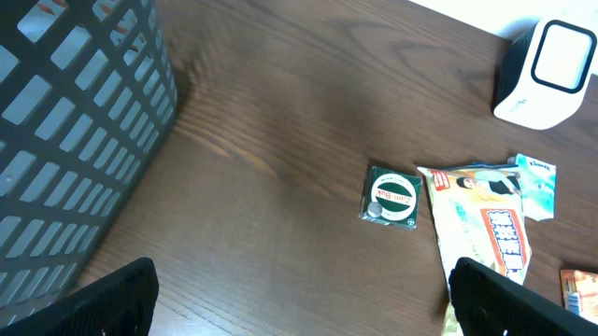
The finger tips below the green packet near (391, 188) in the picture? yes
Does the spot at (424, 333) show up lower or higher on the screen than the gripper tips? lower
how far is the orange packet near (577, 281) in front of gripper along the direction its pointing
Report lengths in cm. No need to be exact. 20
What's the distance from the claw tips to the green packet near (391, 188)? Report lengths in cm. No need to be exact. 28
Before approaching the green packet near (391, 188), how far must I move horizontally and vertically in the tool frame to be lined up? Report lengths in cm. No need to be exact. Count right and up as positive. +11, -11
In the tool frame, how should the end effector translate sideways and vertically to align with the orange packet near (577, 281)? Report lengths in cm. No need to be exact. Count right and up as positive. +34, -21
